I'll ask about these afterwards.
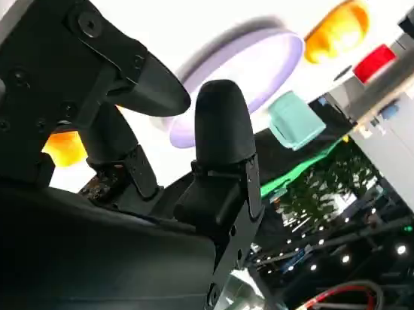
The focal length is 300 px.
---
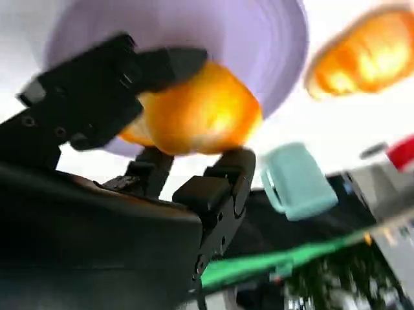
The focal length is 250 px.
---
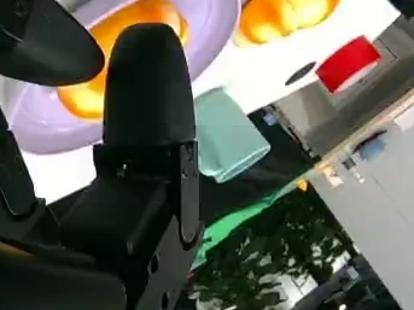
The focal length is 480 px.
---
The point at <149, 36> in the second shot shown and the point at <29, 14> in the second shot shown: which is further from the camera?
the point at <149, 36> in the second shot shown
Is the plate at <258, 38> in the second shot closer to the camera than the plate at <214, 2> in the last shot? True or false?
true
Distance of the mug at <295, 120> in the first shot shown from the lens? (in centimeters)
about 56 cm
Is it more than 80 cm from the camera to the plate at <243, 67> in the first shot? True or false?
false
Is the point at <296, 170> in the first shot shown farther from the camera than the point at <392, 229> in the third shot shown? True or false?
false
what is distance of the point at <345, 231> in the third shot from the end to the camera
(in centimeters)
about 422 cm
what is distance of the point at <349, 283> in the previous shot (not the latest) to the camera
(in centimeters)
about 332 cm
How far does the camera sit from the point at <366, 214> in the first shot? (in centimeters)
about 416 cm
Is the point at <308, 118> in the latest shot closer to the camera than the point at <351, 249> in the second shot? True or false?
true
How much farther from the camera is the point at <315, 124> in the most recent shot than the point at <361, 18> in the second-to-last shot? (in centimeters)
206 cm
